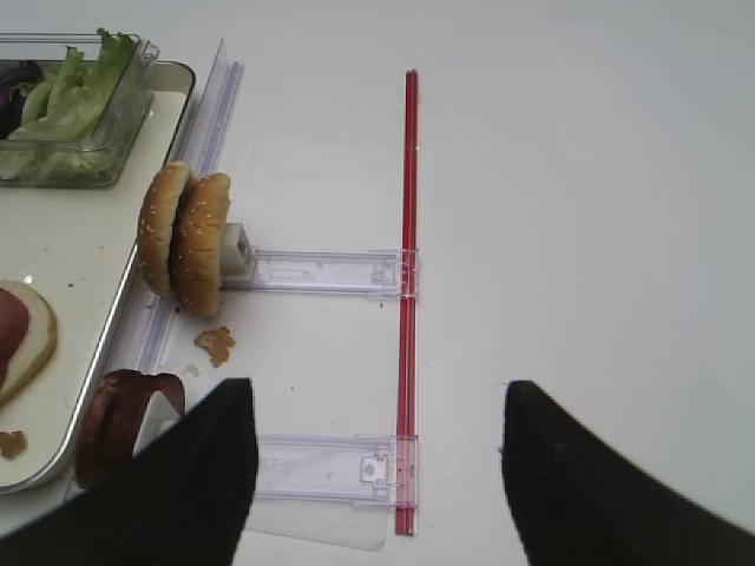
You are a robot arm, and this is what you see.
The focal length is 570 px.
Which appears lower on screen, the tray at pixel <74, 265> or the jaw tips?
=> In the image, the jaw tips appear lower than the tray at pixel <74, 265>.
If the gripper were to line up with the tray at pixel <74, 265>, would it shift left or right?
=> For the tray at pixel <74, 265>, it's left.
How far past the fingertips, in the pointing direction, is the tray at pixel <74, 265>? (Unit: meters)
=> About 0.266 meters along the axis.
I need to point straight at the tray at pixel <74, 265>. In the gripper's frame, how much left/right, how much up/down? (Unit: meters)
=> Go 0.205 meters to the left and 0.070 meters down.
